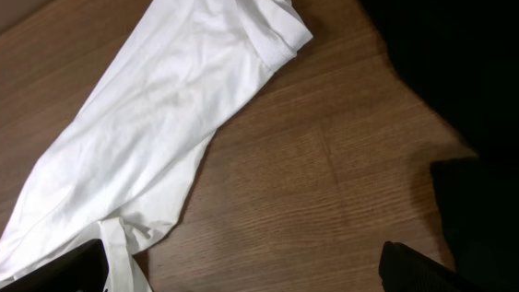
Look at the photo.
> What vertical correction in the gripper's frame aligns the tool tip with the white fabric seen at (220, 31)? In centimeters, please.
5.1 cm up
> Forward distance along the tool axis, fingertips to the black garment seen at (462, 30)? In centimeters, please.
roughly 19.1 cm
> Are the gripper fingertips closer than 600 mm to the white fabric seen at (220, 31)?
yes
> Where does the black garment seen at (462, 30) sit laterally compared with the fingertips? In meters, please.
0.174 m right
